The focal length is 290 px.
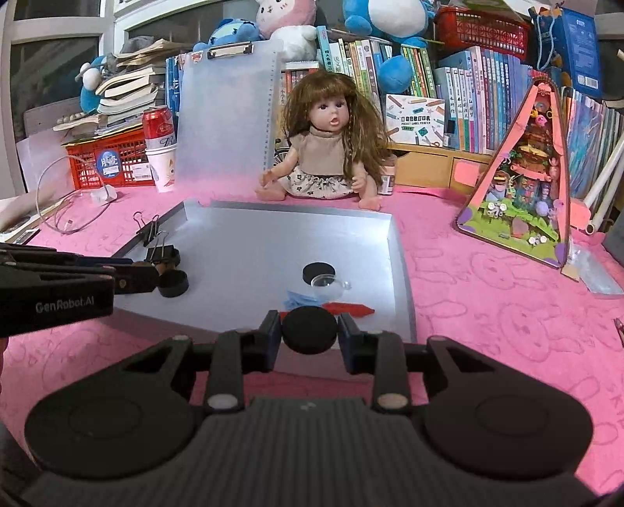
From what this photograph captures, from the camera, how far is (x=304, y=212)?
15.05 inches

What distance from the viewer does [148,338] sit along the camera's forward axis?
0.699ft

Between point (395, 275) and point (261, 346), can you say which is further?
point (395, 275)

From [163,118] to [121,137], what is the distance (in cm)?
18.0

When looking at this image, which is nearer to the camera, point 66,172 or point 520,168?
point 520,168

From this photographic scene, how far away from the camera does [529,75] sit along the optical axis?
40.0 cm

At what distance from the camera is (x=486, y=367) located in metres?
0.07

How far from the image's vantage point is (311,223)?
1.247 feet

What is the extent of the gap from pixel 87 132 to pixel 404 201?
81.2cm

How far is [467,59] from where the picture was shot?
421 mm

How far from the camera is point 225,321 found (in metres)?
0.24

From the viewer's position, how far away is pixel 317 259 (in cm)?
32.7

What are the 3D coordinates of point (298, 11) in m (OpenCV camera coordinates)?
(-0.022, -0.531, 0.492)

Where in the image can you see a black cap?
[309, 330]

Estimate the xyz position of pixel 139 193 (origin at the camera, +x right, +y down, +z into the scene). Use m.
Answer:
(-0.380, -0.123, 0.569)

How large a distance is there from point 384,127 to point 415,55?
208 mm

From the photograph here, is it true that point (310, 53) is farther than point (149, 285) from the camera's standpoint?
Yes

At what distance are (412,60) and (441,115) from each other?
136 millimetres
